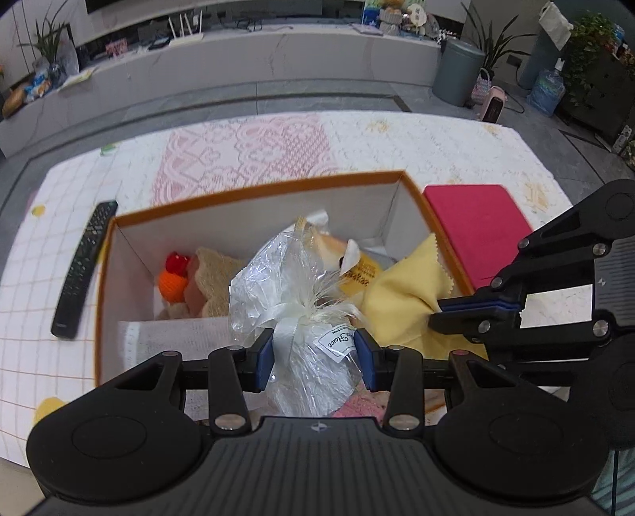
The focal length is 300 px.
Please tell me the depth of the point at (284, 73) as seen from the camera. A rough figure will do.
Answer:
54 inches
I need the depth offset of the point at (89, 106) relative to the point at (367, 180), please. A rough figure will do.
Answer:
35 inches
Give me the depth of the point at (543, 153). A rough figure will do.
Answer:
51 inches
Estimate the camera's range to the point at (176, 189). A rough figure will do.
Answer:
15 inches
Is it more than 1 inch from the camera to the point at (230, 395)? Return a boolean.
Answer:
True
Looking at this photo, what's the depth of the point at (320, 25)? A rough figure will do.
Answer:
50 inches
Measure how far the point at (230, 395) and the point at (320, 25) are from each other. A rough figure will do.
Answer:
72 inches
